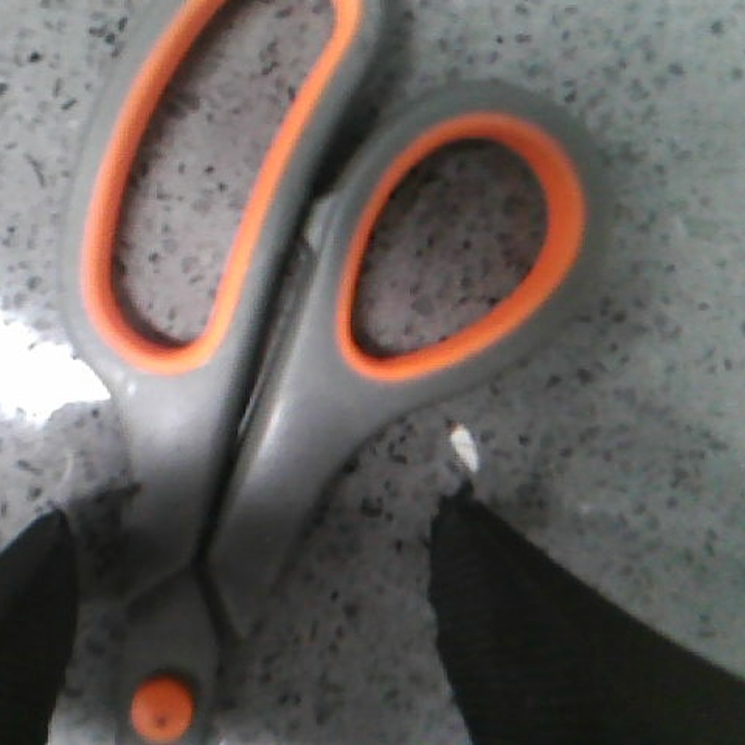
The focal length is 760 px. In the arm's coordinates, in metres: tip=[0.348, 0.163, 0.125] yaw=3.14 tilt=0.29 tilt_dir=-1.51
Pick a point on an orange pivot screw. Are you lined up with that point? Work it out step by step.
Orange pivot screw: at (159, 706)
Where the gripper would land: (265, 557)
Gap right in the picture ≈ -0.018 m
Gap up in the picture ≈ -0.025 m
Picture right, in the arm's axes = (cos(yaw), sin(yaw)) = (cos(3.14), sin(3.14)) = (-1.000, 0.002)
Picture up, in the arm's axes = (-sin(yaw), cos(yaw)) = (-0.002, -1.000)
Move = gap right * picture right + gap up * picture up = -0.018 * (-1.000, 0.002) + (-0.025) * (-0.002, -1.000) = (0.018, 0.025) m
Goal = tip + move = (0.348, 0.163) + (0.018, 0.025) = (0.366, 0.188) m
Distance to move = sqrt(0.018^2 + 0.025^2) = 0.031 m
Lined up (within 0.02 m)? 0.031 >= 0.02, so no
